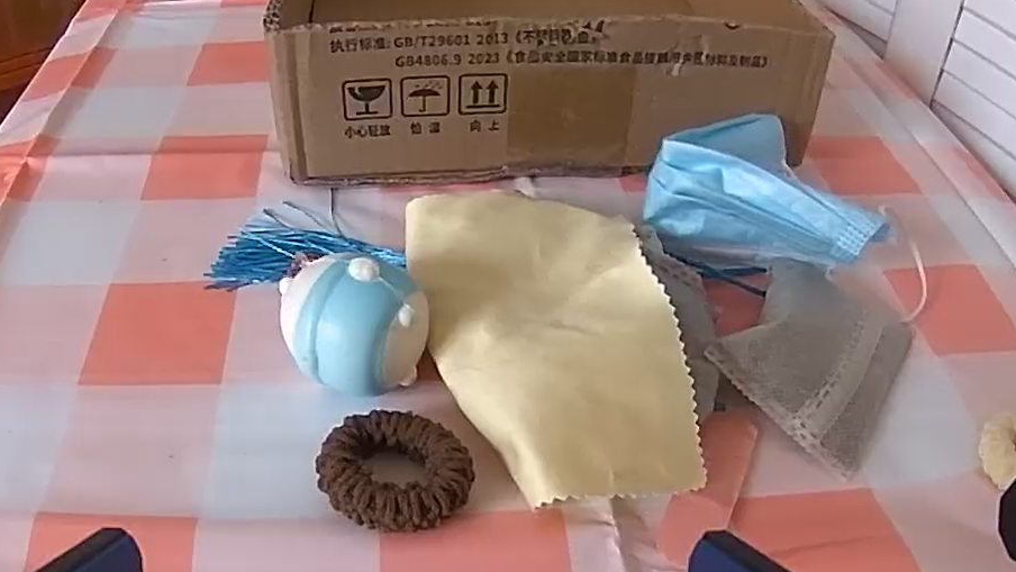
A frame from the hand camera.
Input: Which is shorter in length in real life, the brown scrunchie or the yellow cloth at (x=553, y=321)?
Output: The brown scrunchie.
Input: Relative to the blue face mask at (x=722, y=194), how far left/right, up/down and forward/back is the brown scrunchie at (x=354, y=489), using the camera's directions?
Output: Left by 130mm; down by 95mm; back by 56mm.
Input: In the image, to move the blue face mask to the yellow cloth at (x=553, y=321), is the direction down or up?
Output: Down.
